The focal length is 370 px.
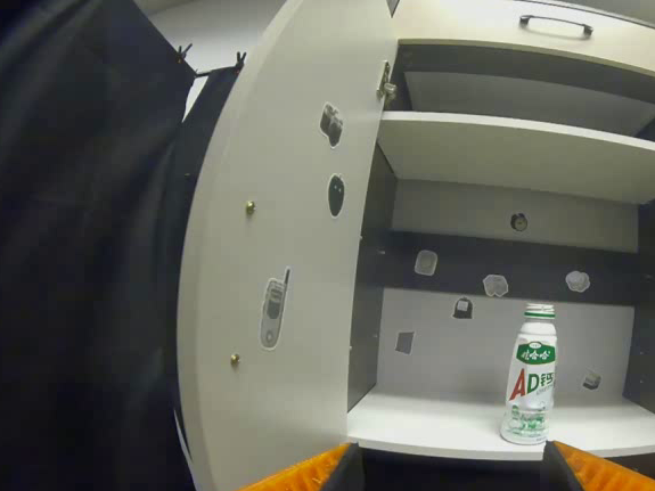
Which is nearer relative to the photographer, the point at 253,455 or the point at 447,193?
the point at 253,455

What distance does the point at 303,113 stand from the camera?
26.4 cm

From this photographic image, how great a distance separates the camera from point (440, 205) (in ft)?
2.220

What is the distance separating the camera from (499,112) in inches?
24.46

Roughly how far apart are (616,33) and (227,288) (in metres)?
0.658

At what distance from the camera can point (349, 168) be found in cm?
36.3

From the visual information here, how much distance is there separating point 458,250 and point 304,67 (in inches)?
19.99

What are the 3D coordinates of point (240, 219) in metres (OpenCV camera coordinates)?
(-0.052, -0.018, 0.213)

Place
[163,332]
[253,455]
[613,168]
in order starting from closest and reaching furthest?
1. [253,455]
2. [613,168]
3. [163,332]

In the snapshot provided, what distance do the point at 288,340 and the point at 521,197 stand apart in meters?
0.576

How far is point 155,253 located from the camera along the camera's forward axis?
3.133 ft

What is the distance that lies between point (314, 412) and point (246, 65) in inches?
12.37

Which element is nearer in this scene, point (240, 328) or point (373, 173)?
point (240, 328)

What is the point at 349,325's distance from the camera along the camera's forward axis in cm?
39.1

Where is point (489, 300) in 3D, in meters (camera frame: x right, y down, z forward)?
(0.293, 0.114, 0.612)

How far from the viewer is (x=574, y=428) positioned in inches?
14.21

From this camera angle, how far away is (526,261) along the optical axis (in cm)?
60.4

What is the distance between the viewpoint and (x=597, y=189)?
1.712 ft

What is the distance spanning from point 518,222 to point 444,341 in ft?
0.974

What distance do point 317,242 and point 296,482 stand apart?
22.8 cm

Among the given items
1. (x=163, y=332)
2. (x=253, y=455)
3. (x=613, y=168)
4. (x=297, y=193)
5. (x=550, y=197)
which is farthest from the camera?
(x=163, y=332)

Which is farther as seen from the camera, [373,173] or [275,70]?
[373,173]

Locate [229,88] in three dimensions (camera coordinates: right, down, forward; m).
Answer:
(-0.392, -0.614, 1.159)
